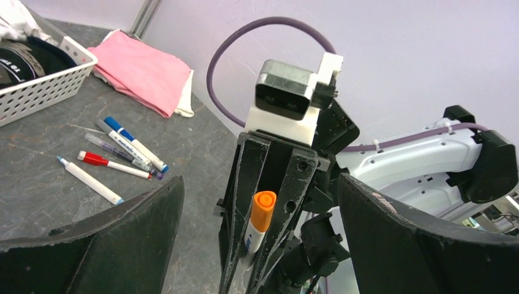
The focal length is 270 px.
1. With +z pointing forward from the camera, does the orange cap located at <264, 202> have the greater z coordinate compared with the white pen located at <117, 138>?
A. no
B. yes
A.
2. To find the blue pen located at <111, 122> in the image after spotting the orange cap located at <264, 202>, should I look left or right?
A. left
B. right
A.
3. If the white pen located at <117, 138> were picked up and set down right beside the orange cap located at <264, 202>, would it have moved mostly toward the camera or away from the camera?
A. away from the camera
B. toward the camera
B.
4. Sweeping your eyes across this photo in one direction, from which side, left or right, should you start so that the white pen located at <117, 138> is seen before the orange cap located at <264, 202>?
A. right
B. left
B.
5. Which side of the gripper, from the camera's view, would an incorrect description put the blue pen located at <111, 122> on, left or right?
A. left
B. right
B.
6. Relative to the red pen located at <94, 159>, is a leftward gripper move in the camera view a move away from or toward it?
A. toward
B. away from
A.
